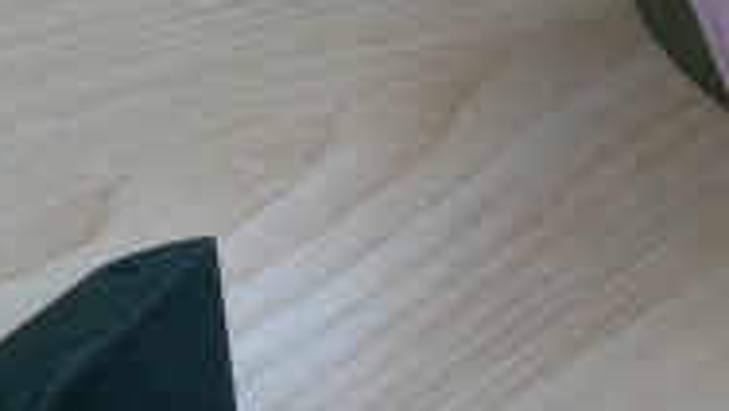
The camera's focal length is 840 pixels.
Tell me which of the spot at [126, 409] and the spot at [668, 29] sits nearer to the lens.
Should be the spot at [126, 409].
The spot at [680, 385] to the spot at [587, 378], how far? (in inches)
~0.8 inches
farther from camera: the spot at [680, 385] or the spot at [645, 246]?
The spot at [645, 246] lies farther out.
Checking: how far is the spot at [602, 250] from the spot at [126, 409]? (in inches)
About 5.0 inches apart.
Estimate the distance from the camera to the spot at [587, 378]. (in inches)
Estimated at 6.2 inches.
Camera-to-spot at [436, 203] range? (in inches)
Depth: 7.4 inches.
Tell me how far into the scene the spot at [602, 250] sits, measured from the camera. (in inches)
Close to 7.2 inches.
